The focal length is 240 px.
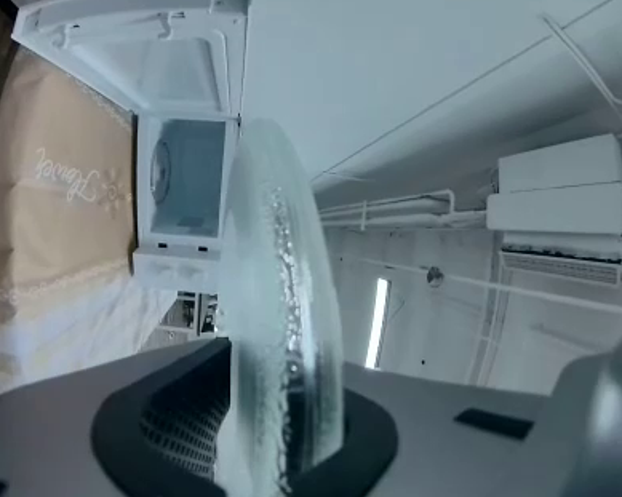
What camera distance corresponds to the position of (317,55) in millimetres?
869

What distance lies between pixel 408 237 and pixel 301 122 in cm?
264.9

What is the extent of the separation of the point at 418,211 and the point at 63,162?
2.586m

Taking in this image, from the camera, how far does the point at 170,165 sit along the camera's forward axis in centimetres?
60.6

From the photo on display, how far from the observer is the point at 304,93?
117.7 centimetres

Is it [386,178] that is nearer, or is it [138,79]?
[138,79]

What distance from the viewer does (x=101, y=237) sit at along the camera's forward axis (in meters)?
0.332

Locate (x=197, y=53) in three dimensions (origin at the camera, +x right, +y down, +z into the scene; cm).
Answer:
(-11.3, -22.0, 19.9)

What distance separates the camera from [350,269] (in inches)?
189.69

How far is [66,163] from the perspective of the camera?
0.206m

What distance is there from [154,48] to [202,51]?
5.5 cm

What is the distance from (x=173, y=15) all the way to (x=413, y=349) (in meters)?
3.732

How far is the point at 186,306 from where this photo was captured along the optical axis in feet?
10.687

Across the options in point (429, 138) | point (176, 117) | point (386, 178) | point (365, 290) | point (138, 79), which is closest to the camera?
point (138, 79)

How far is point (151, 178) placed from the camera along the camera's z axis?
1.484 feet

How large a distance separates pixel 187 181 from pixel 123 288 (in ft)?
1.276

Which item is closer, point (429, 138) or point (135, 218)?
point (135, 218)

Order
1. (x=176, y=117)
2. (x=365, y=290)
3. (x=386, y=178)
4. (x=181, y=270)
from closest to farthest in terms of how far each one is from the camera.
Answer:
(x=176, y=117) → (x=181, y=270) → (x=386, y=178) → (x=365, y=290)

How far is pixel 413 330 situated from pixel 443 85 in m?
2.961

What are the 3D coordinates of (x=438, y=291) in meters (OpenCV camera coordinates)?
(1.586, 0.536, 3.001)

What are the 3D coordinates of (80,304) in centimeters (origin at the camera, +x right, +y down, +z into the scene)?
(-36.3, 10.4, 27.6)

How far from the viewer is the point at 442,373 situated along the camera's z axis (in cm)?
271.3
